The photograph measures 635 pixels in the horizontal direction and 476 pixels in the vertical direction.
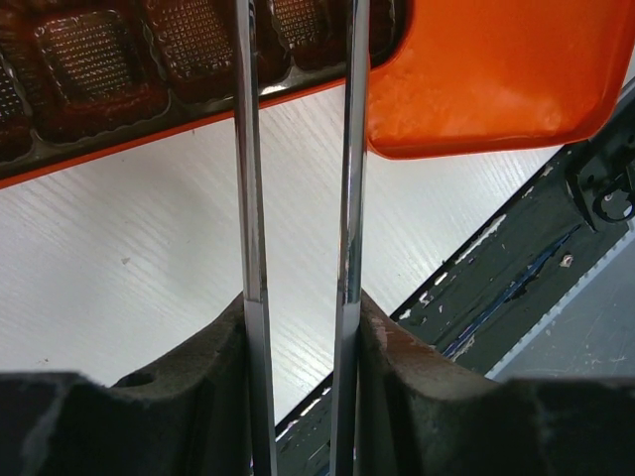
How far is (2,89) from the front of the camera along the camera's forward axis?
154mm

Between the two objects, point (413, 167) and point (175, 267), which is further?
point (413, 167)

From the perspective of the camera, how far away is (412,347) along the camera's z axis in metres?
0.09

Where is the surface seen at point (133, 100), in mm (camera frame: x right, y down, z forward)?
(-74, -55, 171)

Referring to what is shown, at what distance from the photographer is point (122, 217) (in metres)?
0.20

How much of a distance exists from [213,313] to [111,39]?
14.0 cm

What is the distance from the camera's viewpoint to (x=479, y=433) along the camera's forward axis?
36 mm

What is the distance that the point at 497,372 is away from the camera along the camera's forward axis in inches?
14.05

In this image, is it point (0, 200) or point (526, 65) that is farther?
point (526, 65)

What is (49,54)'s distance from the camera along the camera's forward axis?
0.15m

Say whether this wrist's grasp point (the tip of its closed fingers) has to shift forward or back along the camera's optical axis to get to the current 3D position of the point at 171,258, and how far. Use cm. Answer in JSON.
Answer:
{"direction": "forward", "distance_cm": 6.3}

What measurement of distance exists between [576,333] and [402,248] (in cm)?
22.4

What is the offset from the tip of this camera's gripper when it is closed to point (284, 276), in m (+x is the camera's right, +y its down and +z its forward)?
(-0.014, 0.002, 0.093)

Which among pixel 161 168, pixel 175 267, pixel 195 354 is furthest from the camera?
pixel 175 267

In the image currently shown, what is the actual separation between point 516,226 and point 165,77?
24.5cm

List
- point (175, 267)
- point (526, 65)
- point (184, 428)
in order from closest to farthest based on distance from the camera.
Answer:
point (184, 428)
point (175, 267)
point (526, 65)

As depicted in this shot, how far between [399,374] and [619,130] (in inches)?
12.16

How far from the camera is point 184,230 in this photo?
0.21 meters

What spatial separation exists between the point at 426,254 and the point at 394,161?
0.07m

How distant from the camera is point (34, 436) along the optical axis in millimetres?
31

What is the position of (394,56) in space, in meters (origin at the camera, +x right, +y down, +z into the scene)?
(0.028, -0.066, 0.156)

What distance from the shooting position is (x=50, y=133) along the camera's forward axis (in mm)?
132

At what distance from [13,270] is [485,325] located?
0.990 ft

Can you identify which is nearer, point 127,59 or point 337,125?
point 127,59

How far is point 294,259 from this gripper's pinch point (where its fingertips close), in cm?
9.2

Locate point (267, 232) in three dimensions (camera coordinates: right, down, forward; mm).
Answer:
(-27, -3, 228)

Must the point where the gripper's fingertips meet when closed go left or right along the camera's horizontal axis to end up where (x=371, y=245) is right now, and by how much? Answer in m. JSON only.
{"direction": "right", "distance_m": 0.037}
